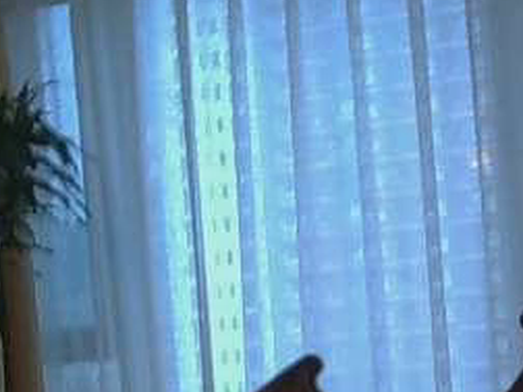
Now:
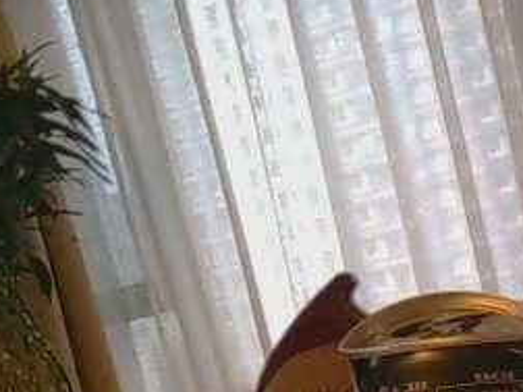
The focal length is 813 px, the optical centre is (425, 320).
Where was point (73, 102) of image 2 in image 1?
[66, 141]
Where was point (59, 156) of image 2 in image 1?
[38, 190]
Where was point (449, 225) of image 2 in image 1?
[413, 321]
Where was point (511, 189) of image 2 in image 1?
[478, 298]
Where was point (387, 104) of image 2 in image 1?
[371, 197]
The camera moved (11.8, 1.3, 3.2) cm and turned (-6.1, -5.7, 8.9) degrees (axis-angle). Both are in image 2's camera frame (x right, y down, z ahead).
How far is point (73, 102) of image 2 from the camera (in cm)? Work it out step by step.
Same point in image 1: (66, 141)
Lens distortion: small
Without the rotation = (66, 141) rotated by (6.1, 5.7, -8.9) degrees = (122, 109)
Disparity in x = 122 - 73 = 49 px
Pixels from centre = 122 - 425 = -303 px
Depth = (focal length · move right - pixels from centre · move ahead) / disparity = (813 · 11.8 - (-303) · 3.2) / 49 = (9593.4 - (-969.6)) / 49 = 10563 / 49 = 215.6 cm
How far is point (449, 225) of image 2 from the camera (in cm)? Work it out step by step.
Same point in image 1: (413, 321)
Lens distortion: small
Without the rotation = (413, 321) rotated by (6.1, 5.7, -8.9) degrees = (487, 230)
Disparity in x = 487 - 449 = 38 px
Pixels from centre = 487 - 425 = 62 px
Depth = (focal length · move right - pixels from centre · move ahead) / disparity = (813 · 11.8 - 62 · 3.2) / 38 = (9593.4 - 198.4) / 38 = 9395 / 38 = 247.2 cm
